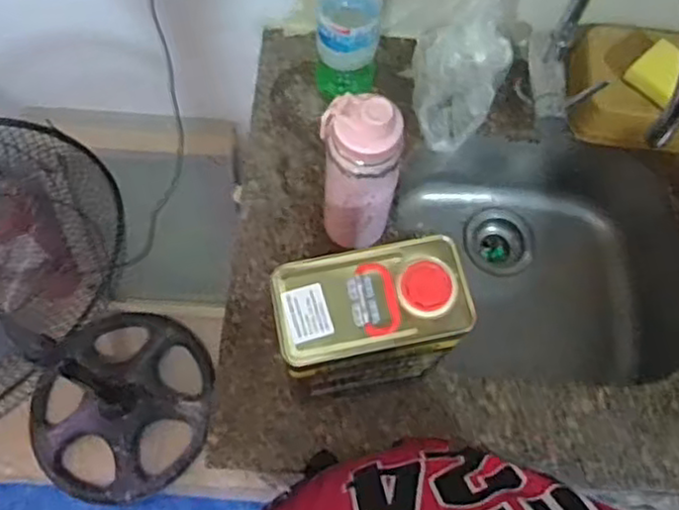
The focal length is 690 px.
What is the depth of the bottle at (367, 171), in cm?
75.5
